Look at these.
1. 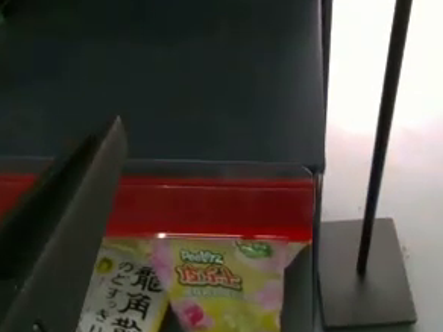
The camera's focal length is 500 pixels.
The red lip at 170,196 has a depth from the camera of 28 centimetres.
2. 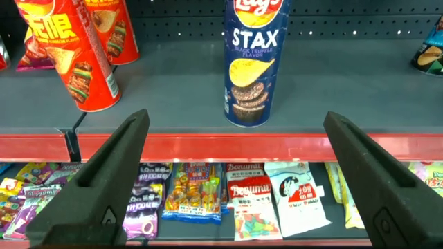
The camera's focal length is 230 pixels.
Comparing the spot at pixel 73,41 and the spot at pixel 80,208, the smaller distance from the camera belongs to the spot at pixel 80,208.
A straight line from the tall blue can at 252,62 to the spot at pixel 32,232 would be 22 centimetres long.
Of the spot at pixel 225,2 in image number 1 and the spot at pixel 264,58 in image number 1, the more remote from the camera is the spot at pixel 225,2 in image number 1.
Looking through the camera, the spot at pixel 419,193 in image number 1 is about 131 centimetres away.
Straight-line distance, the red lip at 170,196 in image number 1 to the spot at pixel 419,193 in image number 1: 117 centimetres.
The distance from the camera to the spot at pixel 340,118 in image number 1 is 153 centimetres.
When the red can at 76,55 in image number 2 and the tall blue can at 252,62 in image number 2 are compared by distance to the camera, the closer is the tall blue can.
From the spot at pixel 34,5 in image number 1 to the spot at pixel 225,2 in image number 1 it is 16 centimetres.
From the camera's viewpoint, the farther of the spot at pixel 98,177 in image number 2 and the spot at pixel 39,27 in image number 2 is the spot at pixel 39,27 in image number 2.
